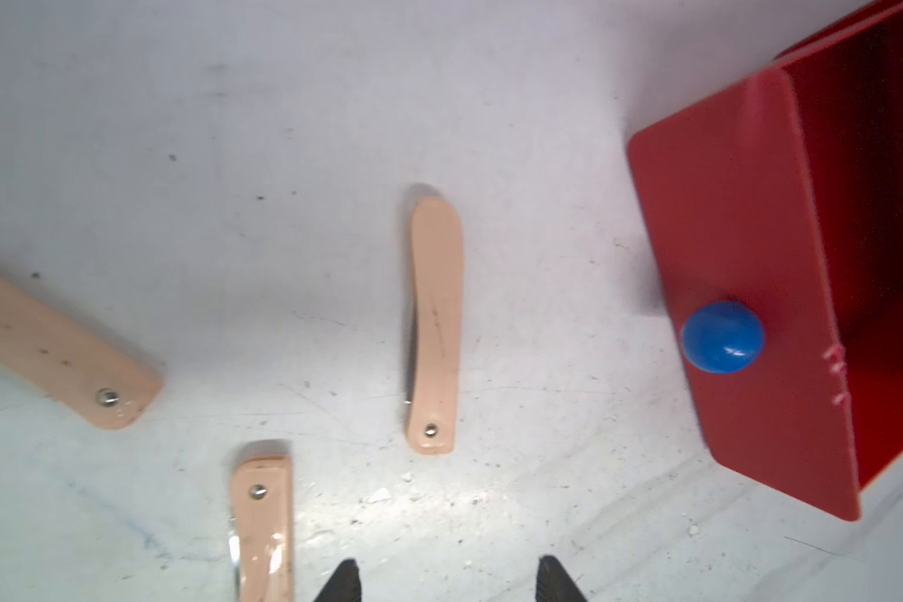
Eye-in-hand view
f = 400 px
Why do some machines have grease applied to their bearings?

Grease reduces friction and wear between the moving parts.

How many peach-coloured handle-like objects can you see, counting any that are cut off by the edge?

There are three of them.

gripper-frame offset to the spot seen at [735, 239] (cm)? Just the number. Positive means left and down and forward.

(-12.7, -5.2, 10.4)

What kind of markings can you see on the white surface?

It has small dark specks, thin scratches and faint streaks.

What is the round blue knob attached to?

It is attached to the front of the red drawer-like box.

